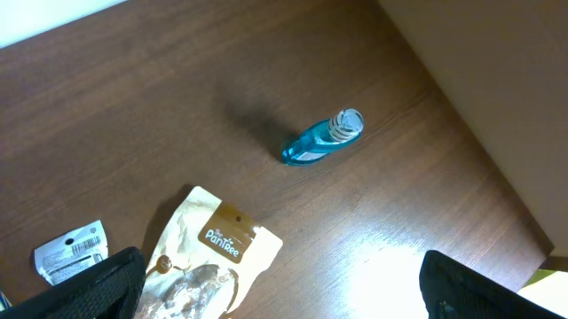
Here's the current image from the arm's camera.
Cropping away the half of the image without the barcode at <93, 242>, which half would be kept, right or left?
Left.
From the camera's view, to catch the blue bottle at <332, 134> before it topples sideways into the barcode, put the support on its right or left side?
Left.
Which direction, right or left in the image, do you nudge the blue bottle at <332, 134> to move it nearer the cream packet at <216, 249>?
Left.
